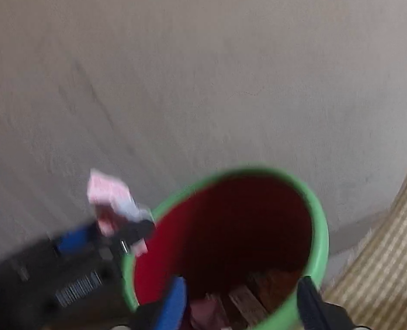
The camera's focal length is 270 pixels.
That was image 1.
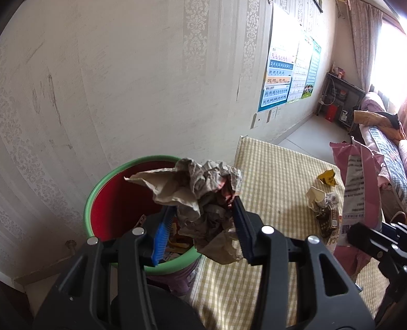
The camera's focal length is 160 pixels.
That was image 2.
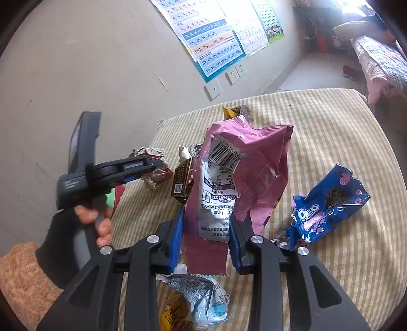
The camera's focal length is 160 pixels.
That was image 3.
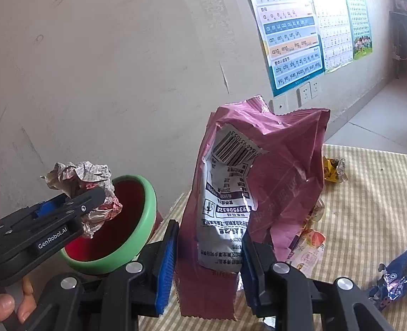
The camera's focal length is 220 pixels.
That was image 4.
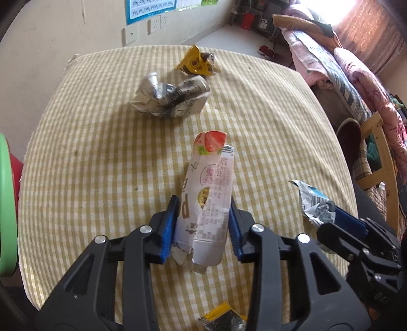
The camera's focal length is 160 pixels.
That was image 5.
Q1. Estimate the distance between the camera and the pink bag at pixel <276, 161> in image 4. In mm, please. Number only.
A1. 114

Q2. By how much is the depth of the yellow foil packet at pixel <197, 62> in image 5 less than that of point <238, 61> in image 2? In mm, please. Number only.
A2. 291

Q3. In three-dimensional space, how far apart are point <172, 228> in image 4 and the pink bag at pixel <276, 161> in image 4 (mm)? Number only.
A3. 65

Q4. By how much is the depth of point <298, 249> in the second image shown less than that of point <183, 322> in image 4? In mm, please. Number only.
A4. 166

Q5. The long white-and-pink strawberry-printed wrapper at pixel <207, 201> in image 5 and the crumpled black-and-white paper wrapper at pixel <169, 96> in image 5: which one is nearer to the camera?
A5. long white-and-pink strawberry-printed wrapper

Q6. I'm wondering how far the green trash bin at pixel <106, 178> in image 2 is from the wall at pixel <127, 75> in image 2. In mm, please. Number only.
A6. 237

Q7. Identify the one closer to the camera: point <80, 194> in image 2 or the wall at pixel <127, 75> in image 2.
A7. wall at pixel <127, 75> in image 2

